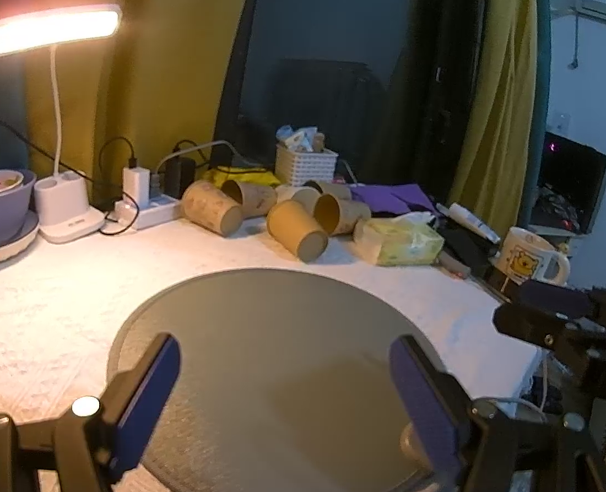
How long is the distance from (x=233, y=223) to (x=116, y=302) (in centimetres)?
23.1

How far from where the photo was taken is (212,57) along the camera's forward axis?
0.49m

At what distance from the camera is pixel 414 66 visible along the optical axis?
3.654 ft

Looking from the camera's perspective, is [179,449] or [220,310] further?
[220,310]

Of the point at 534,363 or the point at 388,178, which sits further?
the point at 388,178

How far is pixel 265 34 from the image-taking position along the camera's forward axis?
2.033ft

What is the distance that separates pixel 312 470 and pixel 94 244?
395 millimetres

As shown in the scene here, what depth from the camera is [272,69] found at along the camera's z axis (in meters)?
0.67

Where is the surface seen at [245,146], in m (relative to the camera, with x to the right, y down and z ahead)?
(-0.124, -0.220, 0.711)

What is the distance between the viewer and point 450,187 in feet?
3.80

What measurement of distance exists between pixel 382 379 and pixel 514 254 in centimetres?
37.9

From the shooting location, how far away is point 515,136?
101.3cm

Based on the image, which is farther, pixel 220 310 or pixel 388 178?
pixel 388 178

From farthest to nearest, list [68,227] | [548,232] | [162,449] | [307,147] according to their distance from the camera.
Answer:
[548,232], [307,147], [68,227], [162,449]

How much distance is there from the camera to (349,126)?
3.218ft

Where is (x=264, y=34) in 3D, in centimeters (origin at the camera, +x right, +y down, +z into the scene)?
(-7.6, -45.1, 61.4)

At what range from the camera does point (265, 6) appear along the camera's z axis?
1.907 feet

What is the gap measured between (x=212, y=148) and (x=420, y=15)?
102.9 cm

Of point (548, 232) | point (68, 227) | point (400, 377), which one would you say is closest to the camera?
point (400, 377)

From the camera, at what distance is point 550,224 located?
3.873ft

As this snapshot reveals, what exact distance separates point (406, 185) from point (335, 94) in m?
0.33

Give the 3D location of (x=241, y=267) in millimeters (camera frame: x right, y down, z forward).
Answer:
(-79, 27, 428)

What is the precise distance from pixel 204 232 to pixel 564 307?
0.47 meters
